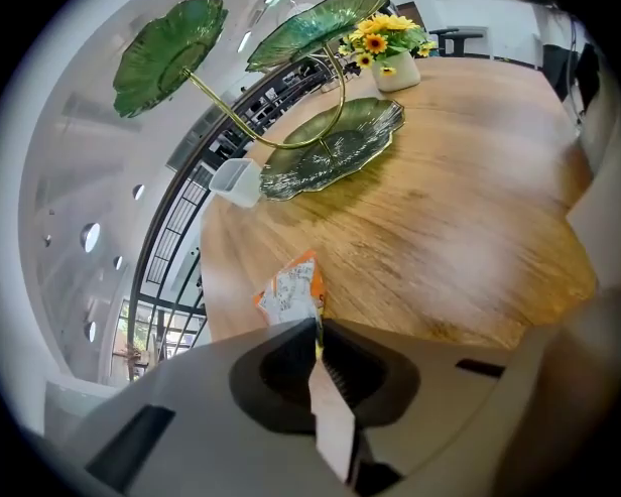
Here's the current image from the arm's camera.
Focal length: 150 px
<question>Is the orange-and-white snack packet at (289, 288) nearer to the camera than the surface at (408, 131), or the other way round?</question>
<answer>Pretty sure it's the orange-and-white snack packet at (289, 288).</answer>
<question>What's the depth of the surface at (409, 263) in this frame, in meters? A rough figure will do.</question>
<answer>Somewhere near 0.11 m.</answer>
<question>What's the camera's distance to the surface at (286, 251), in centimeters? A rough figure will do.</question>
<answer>Depth: 20 cm.</answer>
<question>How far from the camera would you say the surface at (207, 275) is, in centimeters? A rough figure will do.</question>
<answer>I'd estimate 34 cm.</answer>
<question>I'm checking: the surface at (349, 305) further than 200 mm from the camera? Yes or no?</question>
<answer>no</answer>
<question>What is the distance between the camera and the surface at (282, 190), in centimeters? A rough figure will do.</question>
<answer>That's 21 cm.</answer>
